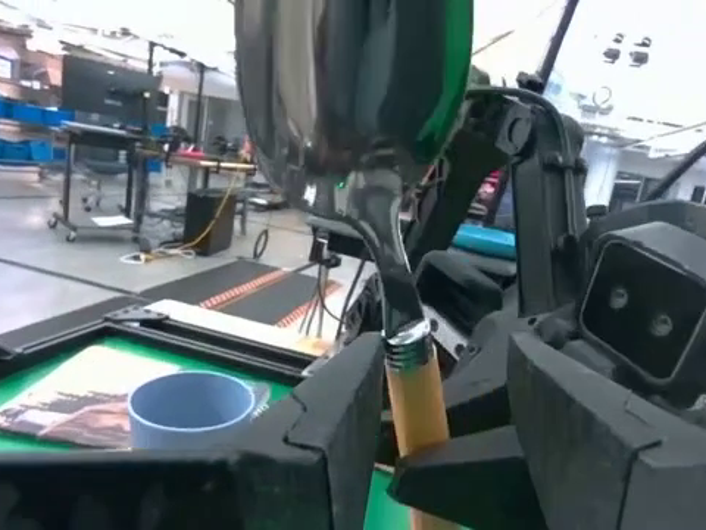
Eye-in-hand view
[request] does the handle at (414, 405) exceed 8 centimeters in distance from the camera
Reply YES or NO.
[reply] YES.
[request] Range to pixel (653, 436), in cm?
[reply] 5.7 centimeters.
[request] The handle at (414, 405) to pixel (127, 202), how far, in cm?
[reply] 485.9 centimeters.
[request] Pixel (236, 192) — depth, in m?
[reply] 4.596 meters.
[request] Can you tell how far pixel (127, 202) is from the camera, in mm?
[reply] 4503 millimeters.
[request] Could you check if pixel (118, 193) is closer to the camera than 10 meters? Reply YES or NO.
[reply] YES.
